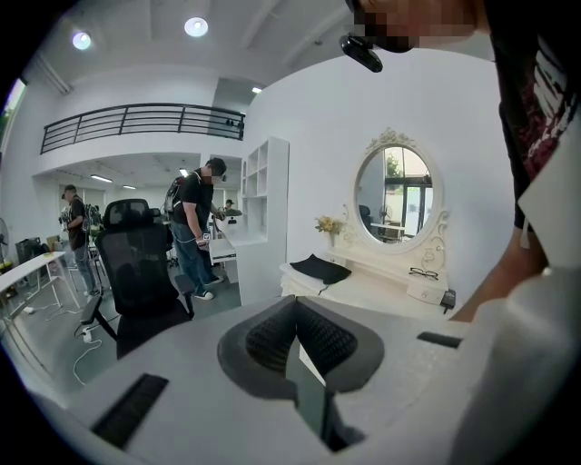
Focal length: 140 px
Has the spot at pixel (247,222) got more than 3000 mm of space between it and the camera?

No

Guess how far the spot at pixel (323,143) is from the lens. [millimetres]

It's 1021 mm away.

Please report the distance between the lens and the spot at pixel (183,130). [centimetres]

Looks like 225.8 cm.

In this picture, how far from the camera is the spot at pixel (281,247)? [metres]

Estimated at 1.553 m.

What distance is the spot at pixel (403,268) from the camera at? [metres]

0.587 m or so.

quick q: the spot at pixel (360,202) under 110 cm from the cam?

Yes

